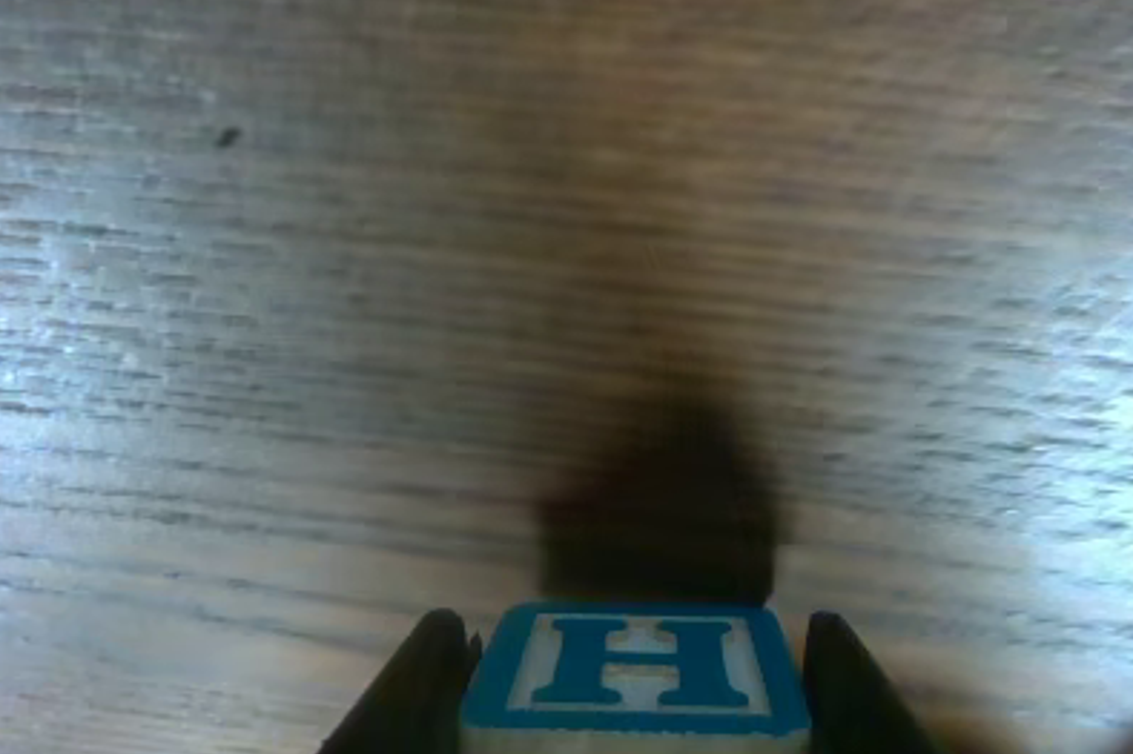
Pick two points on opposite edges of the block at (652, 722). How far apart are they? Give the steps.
Actual size ~ 2.8 cm
Edges: (463, 722), (807, 722)
Size in the image = 807 - 463 = 344 px
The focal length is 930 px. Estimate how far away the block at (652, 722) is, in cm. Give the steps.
Distance = focal length * actual size / size in the image = 930 * 2.8 / 344 = 7.6 cm
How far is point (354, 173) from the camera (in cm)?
8.1
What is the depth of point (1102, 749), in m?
0.115
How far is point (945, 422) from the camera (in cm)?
9.0
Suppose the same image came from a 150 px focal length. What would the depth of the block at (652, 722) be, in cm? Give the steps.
Distance = focal length * actual size / size in the image = 150 * 2.8 / 344 = 1.2 cm
